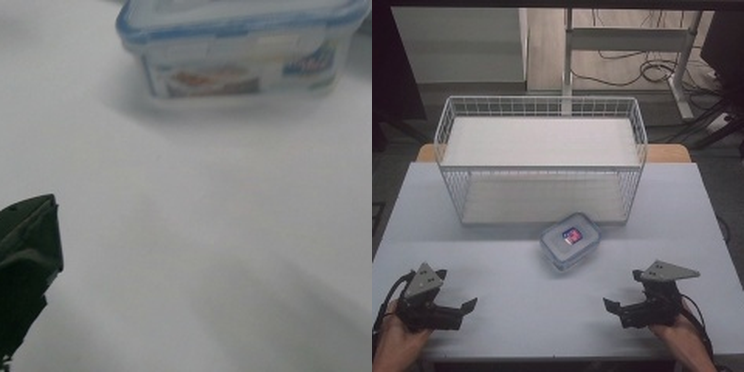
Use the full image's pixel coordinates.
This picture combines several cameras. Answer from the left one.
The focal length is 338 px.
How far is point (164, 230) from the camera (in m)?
0.16
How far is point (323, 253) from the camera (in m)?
0.14
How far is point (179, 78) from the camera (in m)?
0.19
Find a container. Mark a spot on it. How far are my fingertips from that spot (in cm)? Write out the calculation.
Where the fingertips would meet: at (221, 205), depth ≈ 11.2 cm
Container: at (242, 47), depth ≈ 16.3 cm
Ahead = object depth − fingertip depth = 16.3 − 11.2 = 5.1 cm
Right of the fingertips ≈ 1.4 cm
Down from the fingertips ≈ -7.4 cm
Straight-line distance = √(ahead² + right² + down²) = √(5.1² + 1.4² + (-7.4)²) = 9.1 cm
